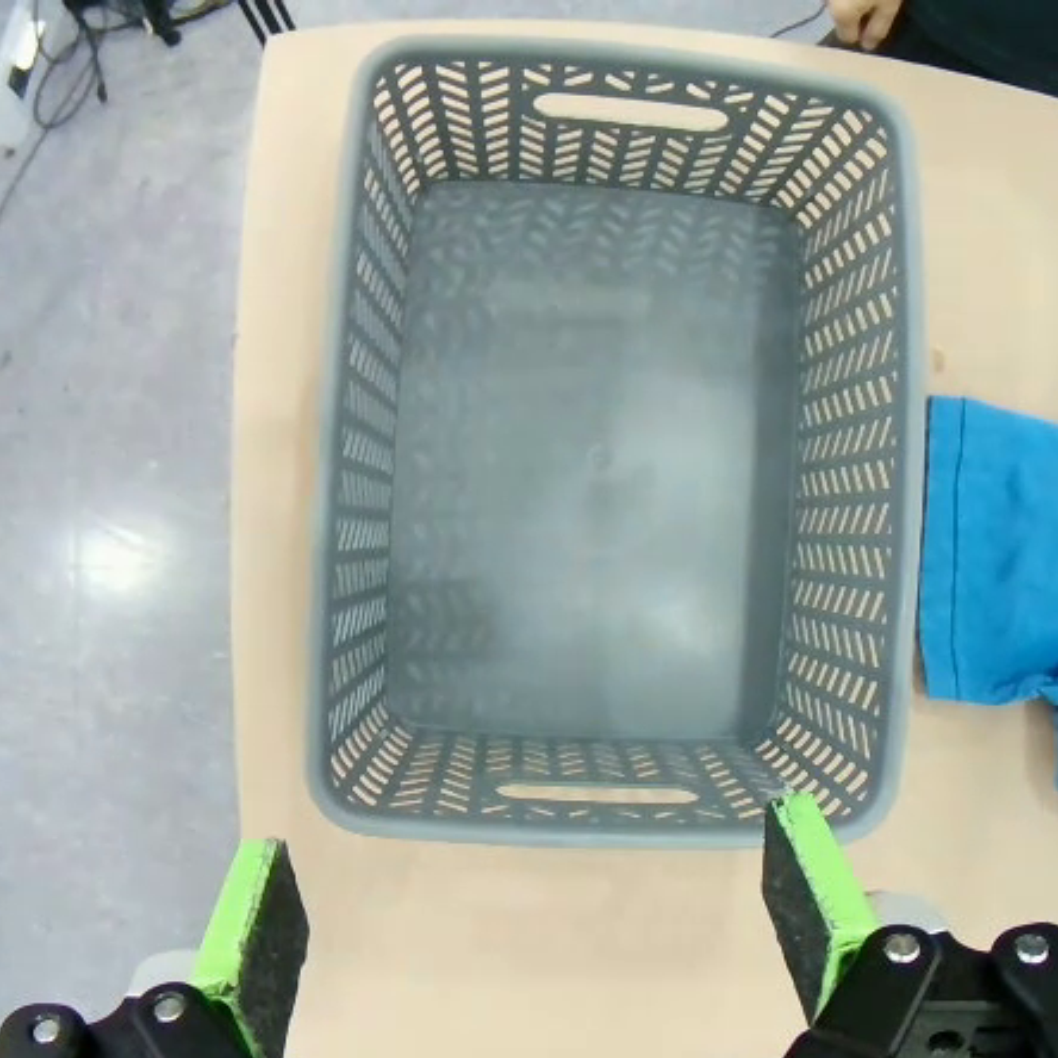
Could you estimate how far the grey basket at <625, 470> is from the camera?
421 mm from the camera.
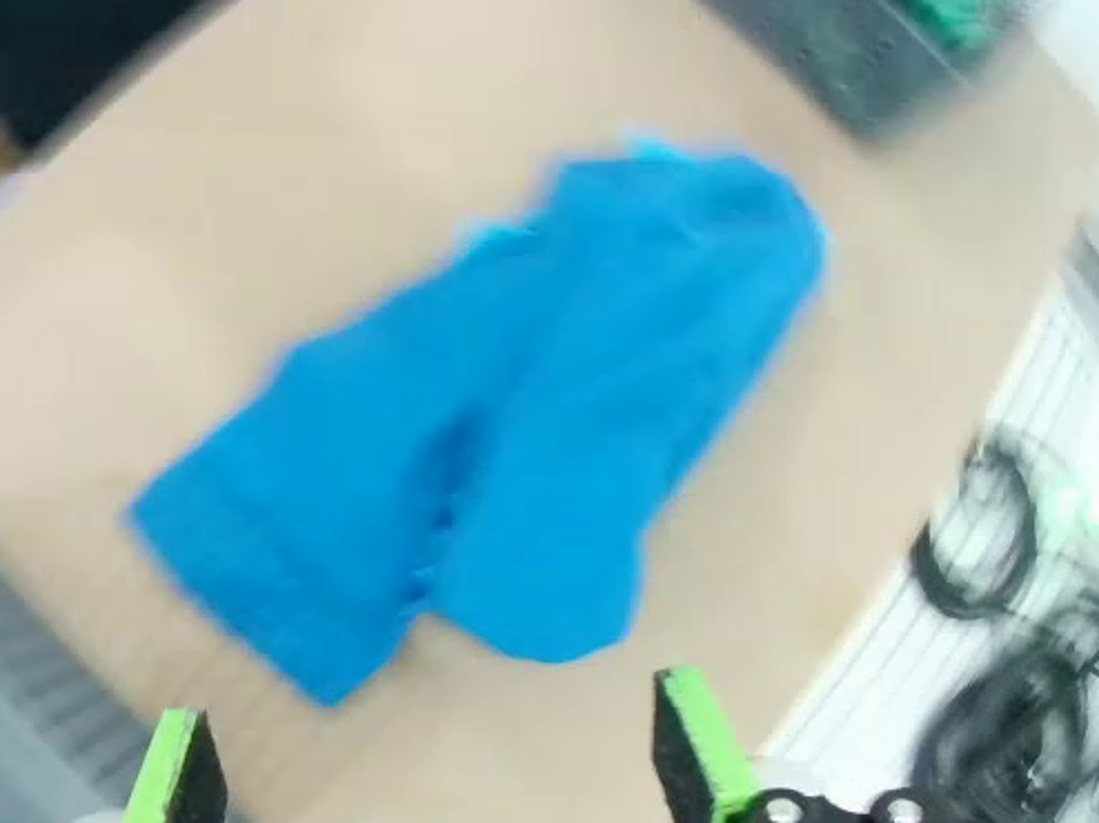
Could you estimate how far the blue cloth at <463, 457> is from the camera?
402 mm from the camera.
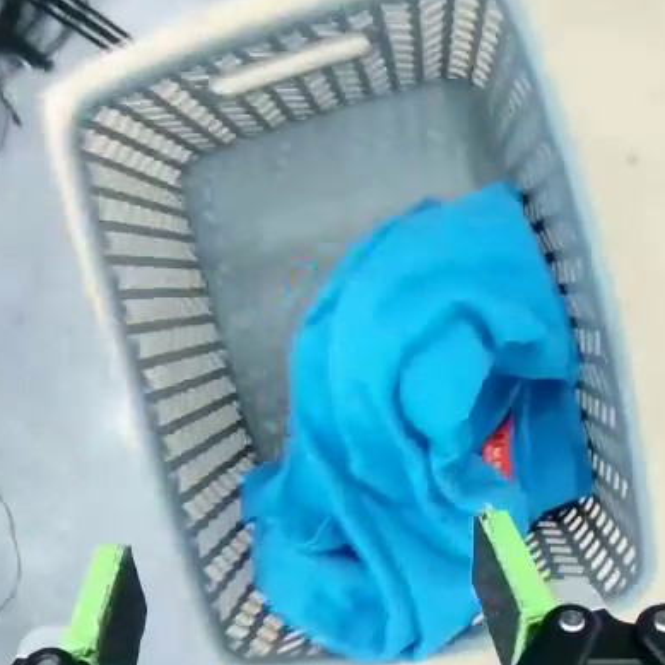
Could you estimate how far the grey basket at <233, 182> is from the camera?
384 mm from the camera.
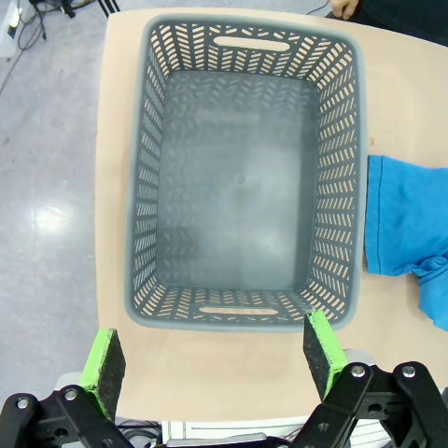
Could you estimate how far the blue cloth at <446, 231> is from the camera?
391 mm from the camera.
